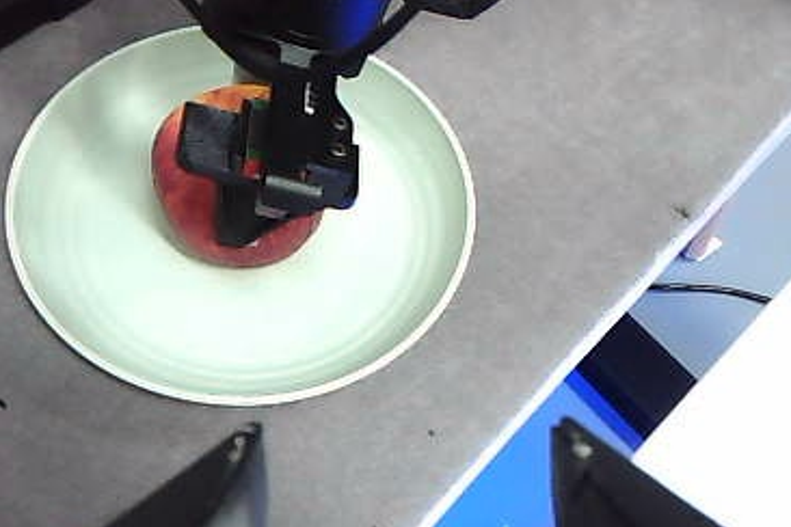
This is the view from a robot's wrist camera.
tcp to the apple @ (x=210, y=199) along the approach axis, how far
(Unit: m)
0.260 m more.
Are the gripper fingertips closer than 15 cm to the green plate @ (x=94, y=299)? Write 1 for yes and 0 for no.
0
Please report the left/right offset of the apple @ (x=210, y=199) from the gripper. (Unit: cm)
It's 7.9 cm left.
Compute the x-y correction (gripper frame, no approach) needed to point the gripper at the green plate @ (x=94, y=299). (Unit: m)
Shift 0.131 m left and 0.088 m down.
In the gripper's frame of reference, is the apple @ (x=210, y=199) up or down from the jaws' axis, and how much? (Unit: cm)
Move the gripper 4.4 cm down.
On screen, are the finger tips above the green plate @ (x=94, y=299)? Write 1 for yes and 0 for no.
0.
